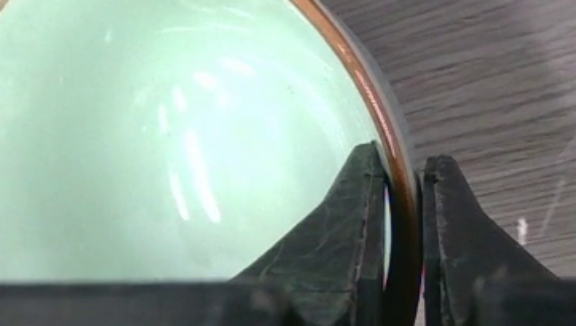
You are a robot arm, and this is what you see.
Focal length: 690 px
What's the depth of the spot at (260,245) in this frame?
18.3 centimetres.

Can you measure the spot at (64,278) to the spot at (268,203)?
5.6 centimetres.

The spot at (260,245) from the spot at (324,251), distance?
9.1 centimetres.

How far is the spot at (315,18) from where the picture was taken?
12.1 centimetres.

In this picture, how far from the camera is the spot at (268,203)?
18.0 centimetres.

